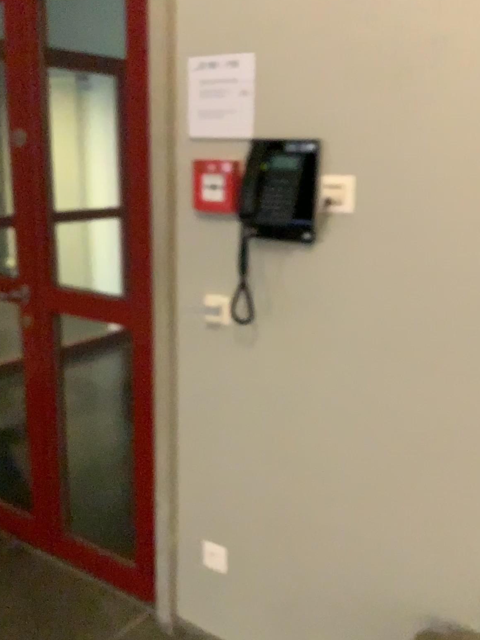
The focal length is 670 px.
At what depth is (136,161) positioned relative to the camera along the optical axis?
6.35 ft

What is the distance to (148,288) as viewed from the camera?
6.67ft

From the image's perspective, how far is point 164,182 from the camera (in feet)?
6.27

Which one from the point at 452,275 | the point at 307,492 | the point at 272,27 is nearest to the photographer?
the point at 452,275

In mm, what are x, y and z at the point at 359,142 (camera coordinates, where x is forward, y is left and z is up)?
(1578, -280, 415)

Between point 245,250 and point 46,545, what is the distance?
1.57 m

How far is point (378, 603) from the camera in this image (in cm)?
180

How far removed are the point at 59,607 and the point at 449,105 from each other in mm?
2044

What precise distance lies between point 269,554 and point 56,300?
43.7 inches

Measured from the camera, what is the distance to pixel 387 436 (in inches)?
66.5

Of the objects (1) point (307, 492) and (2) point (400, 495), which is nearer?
(2) point (400, 495)

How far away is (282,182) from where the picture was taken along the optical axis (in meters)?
1.61

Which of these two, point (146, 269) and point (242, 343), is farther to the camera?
point (146, 269)

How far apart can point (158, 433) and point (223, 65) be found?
1099 mm

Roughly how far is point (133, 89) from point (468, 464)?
4.34 feet

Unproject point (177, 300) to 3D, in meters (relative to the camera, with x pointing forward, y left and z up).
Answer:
(1.97, 0.18, 0.06)

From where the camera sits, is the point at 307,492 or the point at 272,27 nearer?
the point at 272,27

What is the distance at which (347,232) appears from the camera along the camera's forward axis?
64.6 inches

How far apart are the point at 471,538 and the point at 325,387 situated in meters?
0.50

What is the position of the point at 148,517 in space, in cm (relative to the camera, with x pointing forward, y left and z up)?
(221, 30, -65)

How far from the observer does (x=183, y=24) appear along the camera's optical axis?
1.77 meters

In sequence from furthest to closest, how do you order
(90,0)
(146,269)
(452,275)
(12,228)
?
1. (90,0)
2. (12,228)
3. (146,269)
4. (452,275)

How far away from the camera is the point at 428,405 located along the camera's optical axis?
1.61 meters
